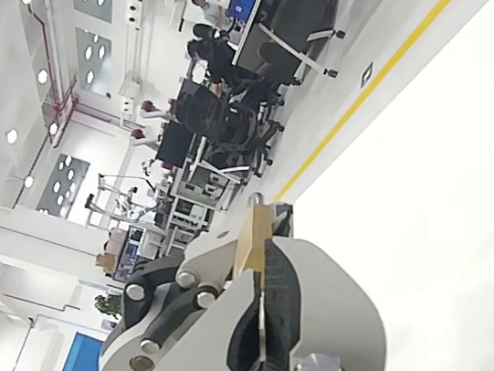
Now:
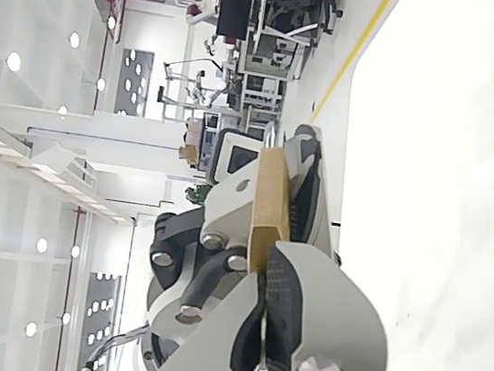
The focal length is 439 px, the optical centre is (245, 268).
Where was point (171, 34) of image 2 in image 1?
[110, 150]
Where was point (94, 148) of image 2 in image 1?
[6, 241]
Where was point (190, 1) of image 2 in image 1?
[135, 126]
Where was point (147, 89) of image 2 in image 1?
[76, 194]
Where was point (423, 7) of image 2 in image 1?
[353, 168]
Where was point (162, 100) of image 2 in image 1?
[89, 206]
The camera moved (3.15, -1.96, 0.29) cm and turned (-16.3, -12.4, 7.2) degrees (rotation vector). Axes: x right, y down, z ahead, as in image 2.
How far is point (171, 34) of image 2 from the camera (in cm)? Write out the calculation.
Match in image 1: (110, 150)
Lens distortion: small
Without the rotation = (110, 150) rotated by (16.3, 12.4, -7.2) degrees = (177, 25)
Shift in y = 25 - 34 = -9 px, too small to triangulate
Depth by eye ≈ 647.4 cm
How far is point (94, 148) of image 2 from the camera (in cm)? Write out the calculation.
Match in image 1: (6, 241)
Lens distortion: too large to triangulate
Depth by eye ≈ 520.0 cm
